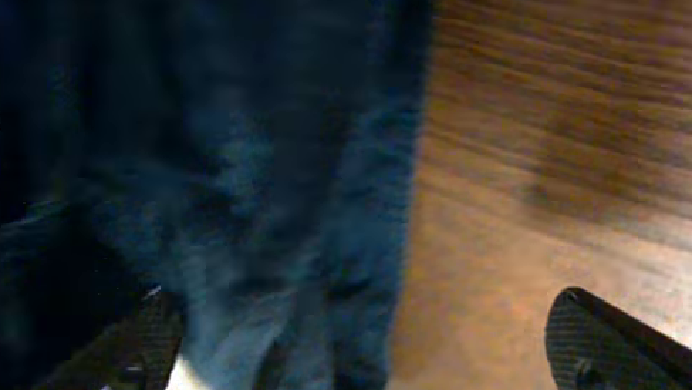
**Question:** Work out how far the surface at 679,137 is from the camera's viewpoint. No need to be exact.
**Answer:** 9 cm

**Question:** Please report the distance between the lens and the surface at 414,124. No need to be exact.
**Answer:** 13 cm

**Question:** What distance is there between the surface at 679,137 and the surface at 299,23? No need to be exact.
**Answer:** 9 cm

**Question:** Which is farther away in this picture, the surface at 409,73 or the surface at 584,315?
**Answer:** the surface at 409,73

